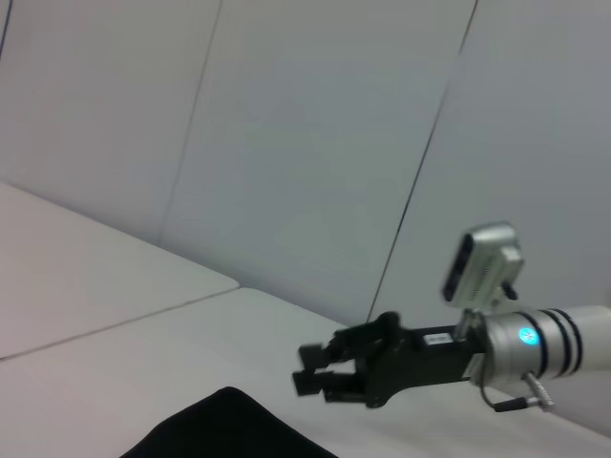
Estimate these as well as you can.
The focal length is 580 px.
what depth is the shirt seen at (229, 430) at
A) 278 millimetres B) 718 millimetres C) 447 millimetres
C)
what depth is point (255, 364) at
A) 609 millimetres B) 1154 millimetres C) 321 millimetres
A)
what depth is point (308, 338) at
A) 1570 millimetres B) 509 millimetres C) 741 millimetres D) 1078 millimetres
C)
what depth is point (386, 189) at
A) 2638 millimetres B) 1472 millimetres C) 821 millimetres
C)
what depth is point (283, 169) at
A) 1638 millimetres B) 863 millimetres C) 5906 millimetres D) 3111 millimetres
B)
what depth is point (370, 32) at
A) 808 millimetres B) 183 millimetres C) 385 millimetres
A)
